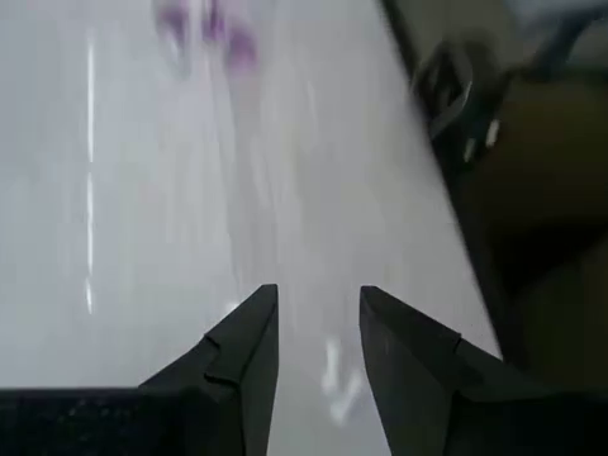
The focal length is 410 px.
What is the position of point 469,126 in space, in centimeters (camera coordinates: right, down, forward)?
(9.5, -5.9, 24.0)

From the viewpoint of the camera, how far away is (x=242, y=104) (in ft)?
0.847

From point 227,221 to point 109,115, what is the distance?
95mm

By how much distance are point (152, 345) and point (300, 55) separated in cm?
21.0

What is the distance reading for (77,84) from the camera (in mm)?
238

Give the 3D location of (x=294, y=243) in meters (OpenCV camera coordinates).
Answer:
(-0.006, 0.009, 0.231)

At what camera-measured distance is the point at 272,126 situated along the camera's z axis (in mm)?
257

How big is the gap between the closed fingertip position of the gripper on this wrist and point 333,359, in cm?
11.4

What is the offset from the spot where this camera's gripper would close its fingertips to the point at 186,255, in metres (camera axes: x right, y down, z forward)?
(-0.067, -0.006, 0.105)

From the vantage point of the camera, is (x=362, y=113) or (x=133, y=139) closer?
(x=133, y=139)

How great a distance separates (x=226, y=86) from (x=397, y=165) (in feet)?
0.396

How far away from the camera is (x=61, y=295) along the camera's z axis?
0.635ft

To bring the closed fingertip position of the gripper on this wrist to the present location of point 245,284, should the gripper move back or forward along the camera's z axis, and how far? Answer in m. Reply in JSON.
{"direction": "forward", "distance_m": 0.106}

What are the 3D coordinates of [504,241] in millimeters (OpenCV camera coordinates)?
(125, 8, 262)

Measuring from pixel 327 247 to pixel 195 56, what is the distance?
0.152 meters

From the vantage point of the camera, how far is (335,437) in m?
0.198

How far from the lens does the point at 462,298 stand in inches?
9.53

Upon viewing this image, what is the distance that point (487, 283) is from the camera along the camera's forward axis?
0.249 meters

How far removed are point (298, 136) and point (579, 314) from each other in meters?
0.206

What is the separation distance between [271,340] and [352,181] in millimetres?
186

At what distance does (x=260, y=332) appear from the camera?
7.6 cm

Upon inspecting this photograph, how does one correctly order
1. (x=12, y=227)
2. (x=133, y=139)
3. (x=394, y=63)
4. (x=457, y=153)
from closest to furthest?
(x=12, y=227)
(x=133, y=139)
(x=457, y=153)
(x=394, y=63)

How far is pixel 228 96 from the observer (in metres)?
0.258

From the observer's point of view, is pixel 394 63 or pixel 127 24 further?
pixel 394 63

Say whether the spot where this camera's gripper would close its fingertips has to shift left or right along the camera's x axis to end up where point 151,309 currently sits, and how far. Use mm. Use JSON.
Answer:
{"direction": "left", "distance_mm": 81}

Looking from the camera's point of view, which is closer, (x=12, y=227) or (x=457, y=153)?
(x=12, y=227)

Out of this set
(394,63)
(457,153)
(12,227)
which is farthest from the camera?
(394,63)
